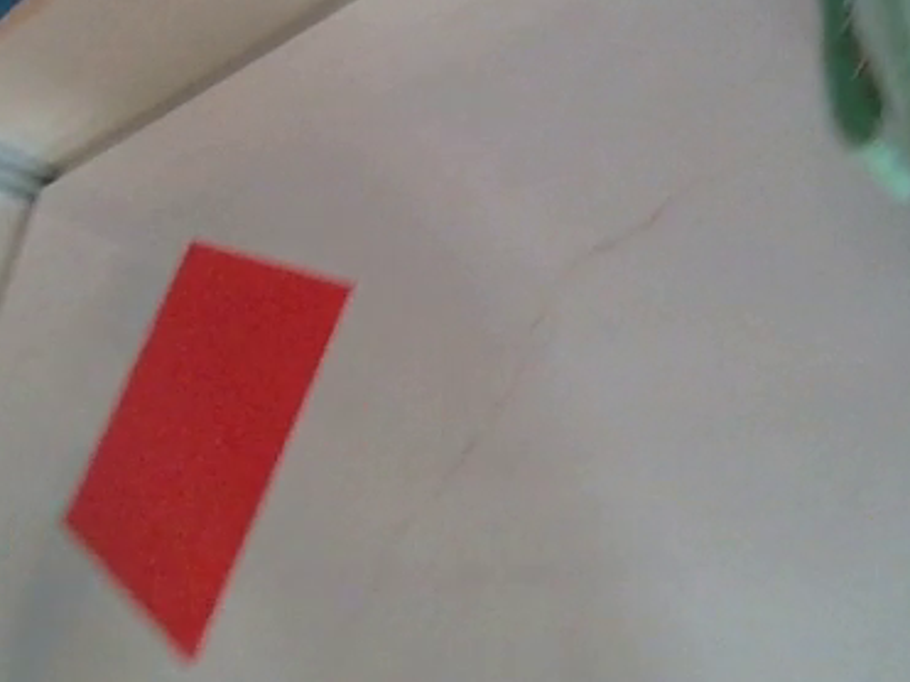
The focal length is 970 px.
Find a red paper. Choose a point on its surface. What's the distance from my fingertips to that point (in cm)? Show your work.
Where the fingertips would meet: pixel (450, 550), depth ≈ 9.4 cm
Red paper: pixel (221, 379), depth ≈ 54.4 cm
Forward = object depth − fingertip depth = 54.4 − 9.4 = 45.0 cm
Right of the fingertips ≈ -12.2 cm
Down from the fingertips ≈ 6.4 cm
Distance = √(forward² + right² + down²) = √(45.0² + (-12.2)² + 6.4²) = 47.1 cm
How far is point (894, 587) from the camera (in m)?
0.26
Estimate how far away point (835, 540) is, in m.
0.27
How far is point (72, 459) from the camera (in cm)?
63.5
